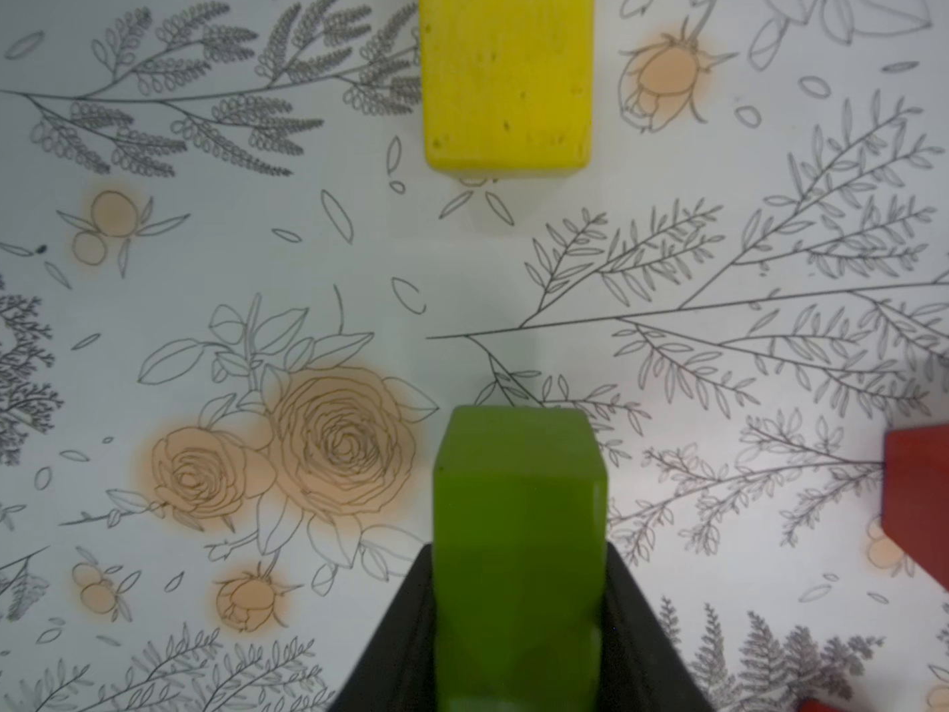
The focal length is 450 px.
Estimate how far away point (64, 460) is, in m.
0.125
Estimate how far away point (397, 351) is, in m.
0.117
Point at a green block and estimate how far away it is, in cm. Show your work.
Pixel: (519, 474)
Edges: (433, 558), (605, 561)
Span in pixels = √((605 - 433)² + (561 - 558)²) = 172 px
Actual span ≈ 2.9 cm
Distance = focal length · actual span / span in pixels = 450 · 2.9 / 172 = 7.6 cm
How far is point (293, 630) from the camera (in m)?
0.135
